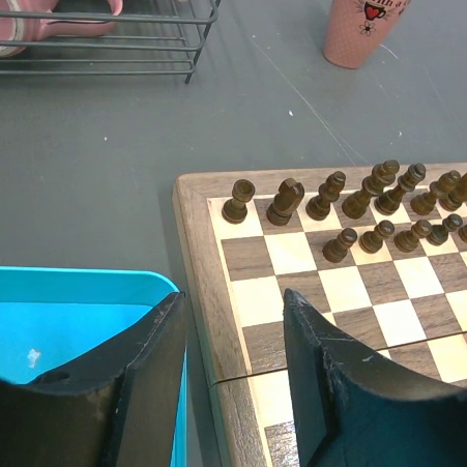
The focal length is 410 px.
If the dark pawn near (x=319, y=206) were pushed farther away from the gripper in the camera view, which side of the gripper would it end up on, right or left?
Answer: right
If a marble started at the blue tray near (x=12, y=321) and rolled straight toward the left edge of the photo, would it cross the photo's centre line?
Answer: no
